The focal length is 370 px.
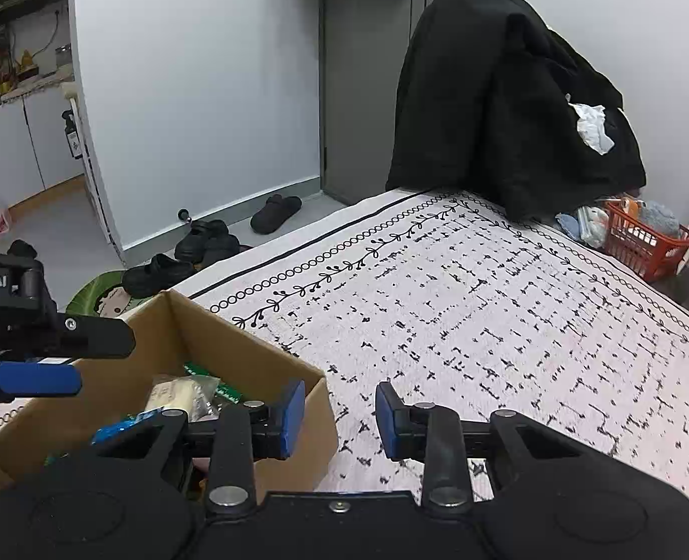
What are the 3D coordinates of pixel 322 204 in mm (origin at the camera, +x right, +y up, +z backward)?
(-95, 338, -1644)

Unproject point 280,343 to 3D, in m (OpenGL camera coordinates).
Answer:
(-0.062, -0.061, -0.357)

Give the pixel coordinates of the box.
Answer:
(238, 348)

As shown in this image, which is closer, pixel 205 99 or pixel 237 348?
pixel 237 348

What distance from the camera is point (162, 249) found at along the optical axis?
1302 mm

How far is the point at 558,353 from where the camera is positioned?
326 mm

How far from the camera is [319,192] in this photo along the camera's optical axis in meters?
1.736

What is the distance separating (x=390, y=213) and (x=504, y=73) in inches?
10.82

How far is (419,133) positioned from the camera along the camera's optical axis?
1.789 ft

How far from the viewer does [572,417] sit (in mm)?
267

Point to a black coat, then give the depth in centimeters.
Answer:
(504,98), 45.7 centimeters

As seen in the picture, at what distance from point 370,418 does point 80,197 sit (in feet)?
7.483

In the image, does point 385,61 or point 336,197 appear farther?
point 336,197

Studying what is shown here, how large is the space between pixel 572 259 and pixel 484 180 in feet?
0.585

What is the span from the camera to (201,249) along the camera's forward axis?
1223mm

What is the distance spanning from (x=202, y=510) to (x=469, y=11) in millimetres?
618

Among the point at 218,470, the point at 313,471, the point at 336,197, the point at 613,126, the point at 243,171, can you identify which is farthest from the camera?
the point at 336,197

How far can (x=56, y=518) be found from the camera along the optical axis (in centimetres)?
3.7

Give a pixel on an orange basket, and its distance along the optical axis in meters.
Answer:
[644, 244], 0.421 meters

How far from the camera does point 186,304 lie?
263 millimetres
